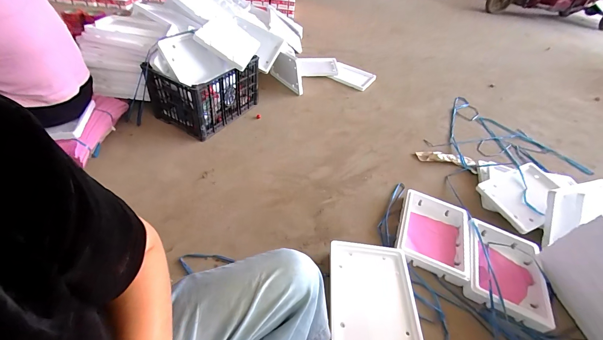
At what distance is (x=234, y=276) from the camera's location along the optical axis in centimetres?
46.5

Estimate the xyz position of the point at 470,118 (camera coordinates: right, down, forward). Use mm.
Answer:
(1119, -342, 1765)

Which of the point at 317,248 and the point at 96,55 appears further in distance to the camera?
the point at 96,55

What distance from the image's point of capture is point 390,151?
4.764 ft

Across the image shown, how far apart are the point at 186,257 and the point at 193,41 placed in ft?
3.061

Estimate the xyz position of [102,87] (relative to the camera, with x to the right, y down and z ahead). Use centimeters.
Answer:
(-94.6, -39.2, 126.7)

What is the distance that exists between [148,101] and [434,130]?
5.388ft

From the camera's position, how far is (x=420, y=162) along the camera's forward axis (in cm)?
142.4

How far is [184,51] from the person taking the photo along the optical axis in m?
1.217

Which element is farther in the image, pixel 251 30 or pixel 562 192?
pixel 251 30

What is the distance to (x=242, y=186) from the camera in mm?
1178

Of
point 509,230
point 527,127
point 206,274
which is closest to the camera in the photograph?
point 206,274

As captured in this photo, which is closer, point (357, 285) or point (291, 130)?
point (357, 285)

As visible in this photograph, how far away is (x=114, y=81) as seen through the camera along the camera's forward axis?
4.176 feet

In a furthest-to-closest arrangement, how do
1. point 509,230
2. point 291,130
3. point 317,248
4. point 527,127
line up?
point 527,127, point 291,130, point 509,230, point 317,248

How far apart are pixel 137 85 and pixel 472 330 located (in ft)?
5.588

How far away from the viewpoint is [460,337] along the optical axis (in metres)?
0.837

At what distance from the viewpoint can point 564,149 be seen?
1.639 meters

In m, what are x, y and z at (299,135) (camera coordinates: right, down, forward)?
(-0.012, -0.191, 1.500)

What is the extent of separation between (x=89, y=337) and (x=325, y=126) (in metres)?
1.437

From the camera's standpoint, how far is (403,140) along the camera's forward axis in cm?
154.6

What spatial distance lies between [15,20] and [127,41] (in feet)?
1.141

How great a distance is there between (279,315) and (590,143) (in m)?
2.278
